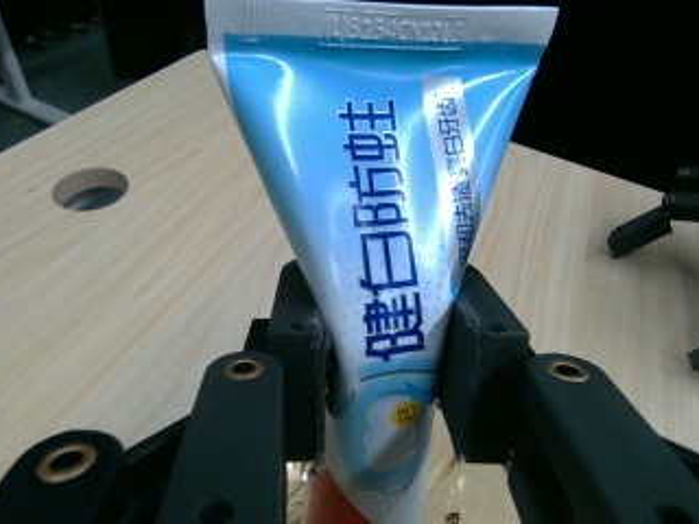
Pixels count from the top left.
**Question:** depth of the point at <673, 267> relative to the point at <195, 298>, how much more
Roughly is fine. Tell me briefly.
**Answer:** 73 millimetres more distance.

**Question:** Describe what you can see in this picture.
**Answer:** A blue and white tube with Chinese writing is held between my black gripper fingers above a light wooden table with a round hole in it.

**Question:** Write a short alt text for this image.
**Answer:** A black robotic gripper holds a blue and white tube over a light wood tabletop.

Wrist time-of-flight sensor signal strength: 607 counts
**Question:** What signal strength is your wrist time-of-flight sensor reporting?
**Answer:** It is reporting a signal strength of 607 counts.

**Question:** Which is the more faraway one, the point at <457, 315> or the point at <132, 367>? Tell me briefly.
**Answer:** The point at <132, 367> is the more distant one.

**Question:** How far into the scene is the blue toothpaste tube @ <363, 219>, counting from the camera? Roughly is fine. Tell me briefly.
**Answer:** I'd estimate 85 millimetres.

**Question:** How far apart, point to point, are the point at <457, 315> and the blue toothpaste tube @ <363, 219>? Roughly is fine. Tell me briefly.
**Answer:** Best guess: 24 millimetres.

